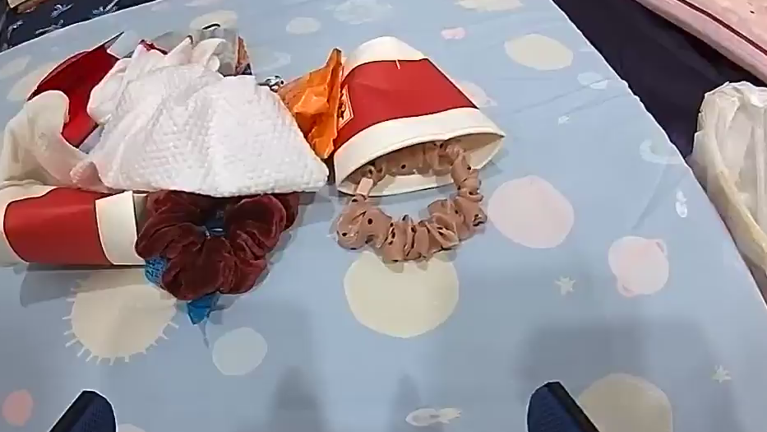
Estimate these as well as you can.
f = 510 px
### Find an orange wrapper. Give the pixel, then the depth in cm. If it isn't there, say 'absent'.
<320, 102>, 25 centimetres

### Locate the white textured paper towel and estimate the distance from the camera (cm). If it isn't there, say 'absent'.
<200, 136>, 23 centimetres

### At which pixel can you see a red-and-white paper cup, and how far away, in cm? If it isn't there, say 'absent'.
<62, 225>, 22 centimetres

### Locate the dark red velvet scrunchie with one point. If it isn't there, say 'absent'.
<213, 247>

